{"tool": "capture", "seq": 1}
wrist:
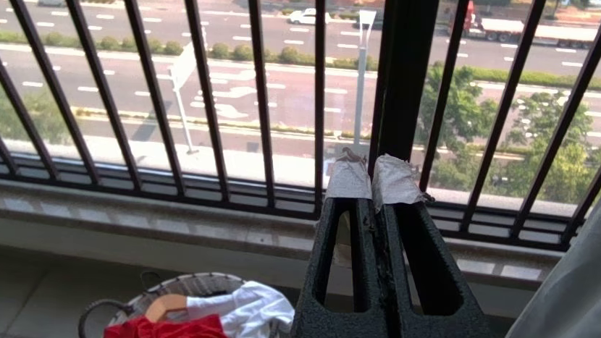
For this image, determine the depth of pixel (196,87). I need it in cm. The range from the camera to pixel (196,87) is 108.0 centimetres.
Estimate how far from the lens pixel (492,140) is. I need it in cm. In this image, the depth of pixel (492,140) is roughly 99.4 centimetres.
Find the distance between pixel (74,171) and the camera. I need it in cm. Pixel (74,171) sits 136.0 centimetres from the camera.
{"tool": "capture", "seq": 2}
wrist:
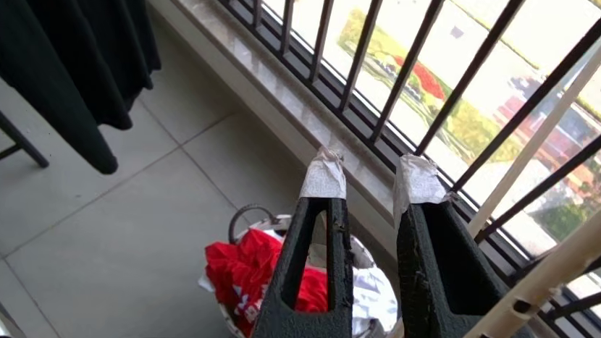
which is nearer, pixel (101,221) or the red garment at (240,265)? Between pixel (101,221) and the red garment at (240,265), the lens is nearest to the red garment at (240,265).
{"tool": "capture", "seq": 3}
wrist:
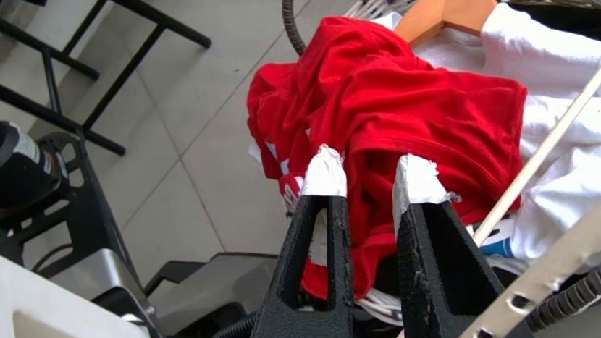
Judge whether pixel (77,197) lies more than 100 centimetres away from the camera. No.
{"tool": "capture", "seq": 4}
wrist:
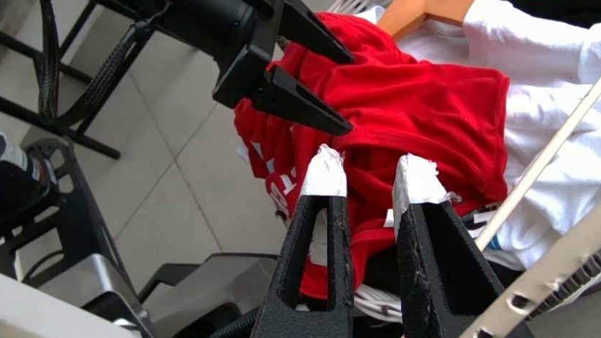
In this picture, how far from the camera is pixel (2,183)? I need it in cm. The z-distance from the camera to pixel (2,183) is 61.5 centimetres.
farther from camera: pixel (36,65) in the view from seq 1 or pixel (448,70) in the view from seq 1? Out of pixel (36,65) in the view from seq 1 and pixel (448,70) in the view from seq 1, the one further from the camera is pixel (36,65) in the view from seq 1.
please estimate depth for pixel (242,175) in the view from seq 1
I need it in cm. The distance between the lens and pixel (242,175) in the view from seq 1 is 127.1 centimetres.
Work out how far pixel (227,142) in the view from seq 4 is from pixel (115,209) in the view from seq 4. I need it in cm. The distance from pixel (227,142) in the view from seq 4 to pixel (115,209) in the view from seq 4 is 44.6 centimetres.
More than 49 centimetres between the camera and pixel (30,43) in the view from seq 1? Yes.
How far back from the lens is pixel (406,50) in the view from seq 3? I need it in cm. Pixel (406,50) in the view from seq 3 lies at roughly 43.2 centimetres from the camera.
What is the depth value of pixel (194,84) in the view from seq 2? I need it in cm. Pixel (194,84) in the view from seq 2 is at a depth of 170.6 centimetres.
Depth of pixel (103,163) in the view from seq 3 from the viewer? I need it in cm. The camera's distance to pixel (103,163) in the view from seq 3 comes out to 143.3 centimetres.
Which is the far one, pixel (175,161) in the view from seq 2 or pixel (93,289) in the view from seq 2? Comparing how far pixel (175,161) in the view from seq 2 and pixel (93,289) in the view from seq 2 are from the camera, the farther is pixel (175,161) in the view from seq 2.
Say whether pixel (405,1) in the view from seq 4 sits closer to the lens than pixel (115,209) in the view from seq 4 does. Yes.
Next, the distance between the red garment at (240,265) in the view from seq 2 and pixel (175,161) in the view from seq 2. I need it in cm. The straight-line distance between the red garment at (240,265) in the view from seq 2 and pixel (175,161) in the view from seq 2 is 66.0 centimetres.
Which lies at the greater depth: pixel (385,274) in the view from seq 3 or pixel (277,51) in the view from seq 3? Of pixel (385,274) in the view from seq 3 and pixel (277,51) in the view from seq 3, the camera is farther from pixel (277,51) in the view from seq 3.
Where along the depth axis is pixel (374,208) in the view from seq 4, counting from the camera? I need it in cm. Along the camera's viewing axis, pixel (374,208) in the view from seq 4 is 36.0 centimetres out.
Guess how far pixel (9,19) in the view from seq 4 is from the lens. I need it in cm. The camera sees pixel (9,19) in the view from seq 4 at a depth of 142.3 centimetres.
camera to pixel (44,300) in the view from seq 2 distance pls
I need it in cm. Seen from the camera, pixel (44,300) in the view from seq 2 lies at a depth of 132.4 centimetres.
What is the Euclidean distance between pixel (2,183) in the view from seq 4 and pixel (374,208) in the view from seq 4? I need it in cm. Going straight from pixel (2,183) in the view from seq 4 to pixel (374,208) in the view from seq 4 covers 50.3 centimetres.
